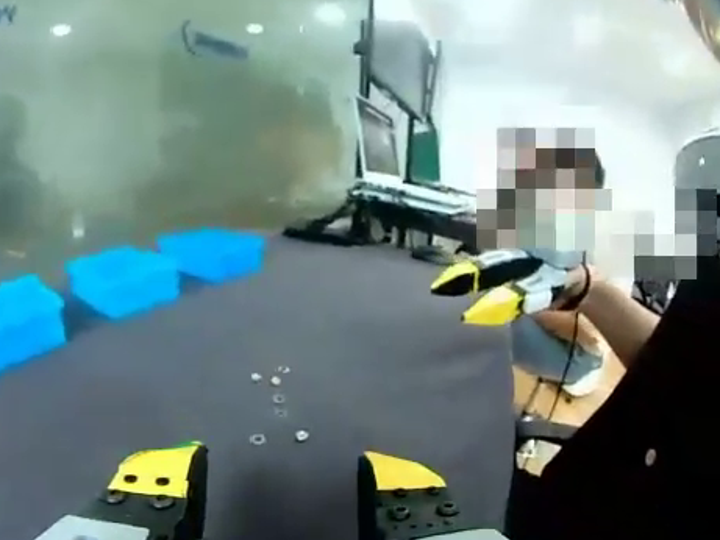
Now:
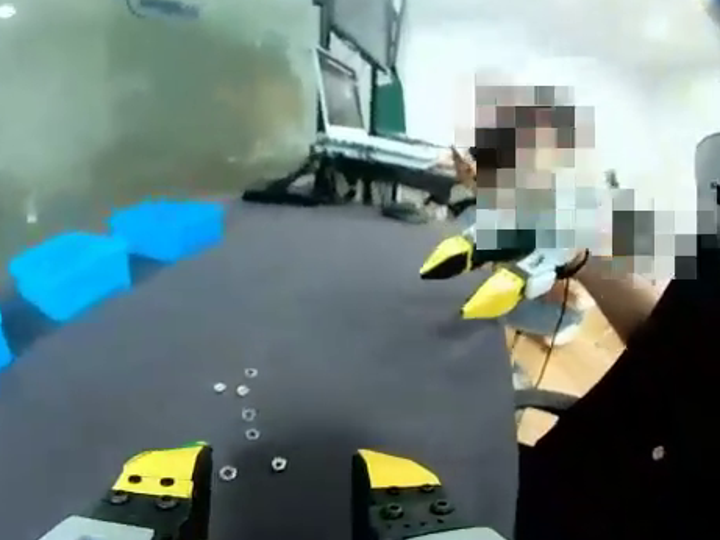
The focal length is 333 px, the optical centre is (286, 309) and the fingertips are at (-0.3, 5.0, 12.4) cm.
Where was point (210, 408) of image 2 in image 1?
[244, 394]
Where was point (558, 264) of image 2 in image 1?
[554, 284]
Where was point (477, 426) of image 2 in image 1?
[478, 440]
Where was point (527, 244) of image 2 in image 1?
[531, 268]
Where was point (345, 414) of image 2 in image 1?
[360, 421]
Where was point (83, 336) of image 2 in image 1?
[130, 335]
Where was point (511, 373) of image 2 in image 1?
[519, 402]
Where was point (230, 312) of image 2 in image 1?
[267, 326]
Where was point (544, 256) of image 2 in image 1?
[543, 277]
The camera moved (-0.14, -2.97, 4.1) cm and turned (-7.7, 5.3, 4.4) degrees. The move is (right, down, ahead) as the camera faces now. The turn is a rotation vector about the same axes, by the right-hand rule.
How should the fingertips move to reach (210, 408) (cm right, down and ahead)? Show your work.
Same point in image 1: (244, 394)
Lens distortion: small
With the camera's turn undone = (244, 394) rotated by (7.7, -5.3, -4.4) degrees = (219, 353)
Parallax in y = 353 - 408 = -55 px
Pixels from centre = 353 - 309 = 44 px
Depth = (focal length · move down - pixels from centre · move ahead) / parallax = (333 · (-2.97) - 44 · 4.1) / (-55) = (-989.01 - 180.4) / (-55) = -1169.41 / (-55) = 21.3 cm
Right of the camera ≈ -5.2 cm
Down from the camera ≈ 6.6 cm
Offset = (right, down, depth) - fingertips = (-5.2, 6.6, 21.3) - (-0.3, 5.0, 12.4) = (-4.9, 1.6, 8.9) cm
Between the fingers? no
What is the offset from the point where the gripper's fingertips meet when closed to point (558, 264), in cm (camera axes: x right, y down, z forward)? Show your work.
Same point in image 1: (554, 284)
Lens distortion: large, but it has little effect on this depth
With the camera's turn undone = (554, 284) rotated by (7.7, -5.3, -4.4) degrees = (508, 223)
Parallax in x = 508 - 558 = -50 px
Pixels from centre = 508 - 286 = 222 px
Depth = (focal length · move right - pixels from centre · move ahead) / parallax = (333 · (-0.14) - 222 · 4.1) / (-50) = (-46.62 - 910.2) / (-50) = -956.82 / (-50) = 19.1 cm
Right of the camera ≈ 21.0 cm
Down from the camera ≈ -3.5 cm
Offset = (right, down, depth) - fingertips = (21.0, -3.5, 19.1) - (-0.3, 5.0, 12.4) = (21.3, -8.5, 6.7) cm
Between the fingers? no
